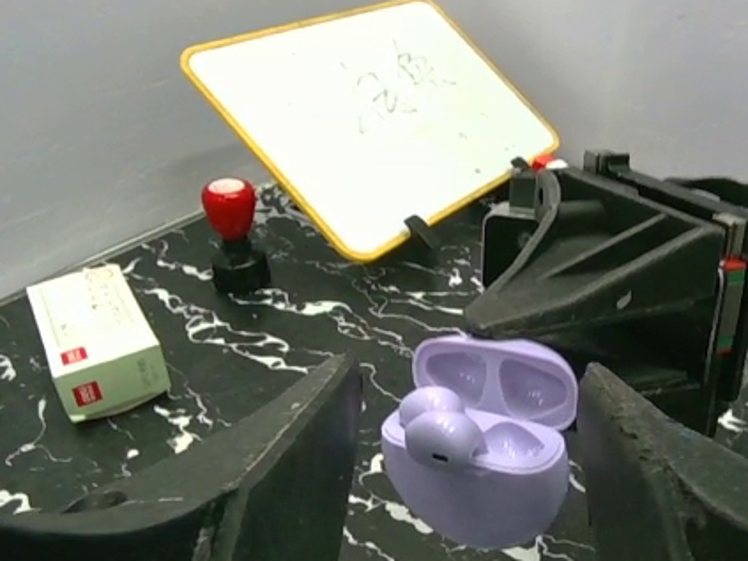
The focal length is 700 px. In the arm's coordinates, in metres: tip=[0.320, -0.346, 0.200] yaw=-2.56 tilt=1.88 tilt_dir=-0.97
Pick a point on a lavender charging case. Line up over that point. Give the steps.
Lavender charging case: at (488, 491)
Where the gripper would land: (461, 451)
Error right in the picture ≈ 0.007 m
Error up in the picture ≈ -0.004 m
Picture right, in the arm's axes = (cos(yaw), sin(yaw)) = (cos(-2.56), sin(-2.56)) = (-0.836, -0.549)
Picture up, in the arm's axes = (-sin(yaw), cos(yaw)) = (0.549, -0.836)
Move = error right * picture right + error up * picture up = 0.007 * (-0.836, -0.549) + (-0.004) * (0.549, -0.836) = (-0.008, 0.000) m
New position = tip + move = (0.320, -0.346) + (-0.008, 0.000) = (0.312, -0.346) m
Length of the move = sqrt((-0.008)^2 + 0.000^2) = 0.008 m
Lined up before the move (within 0.02 m)? 0.008 < 0.02, so yes
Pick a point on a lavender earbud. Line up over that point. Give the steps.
Lavender earbud: at (441, 439)
Where the gripper would land: (461, 451)
Error right in the picture ≈ -0.004 m
Error up in the picture ≈ 0.001 m
Picture right, in the arm's axes = (cos(yaw), sin(yaw)) = (cos(-2.56), sin(-2.56)) = (-0.836, -0.549)
Picture up, in the arm's axes = (-sin(yaw), cos(yaw)) = (0.549, -0.836)
Move = error right * picture right + error up * picture up = -0.004 * (-0.836, -0.549) + 0.001 * (0.549, -0.836) = (0.004, 0.001) m
New position = tip + move = (0.320, -0.346) + (0.004, 0.001) = (0.324, -0.345) m
Length of the move = sqrt(0.004^2 + 0.001^2) = 0.004 m
Lined up before the move (within 0.02 m)? 0.004 < 0.02, so yes
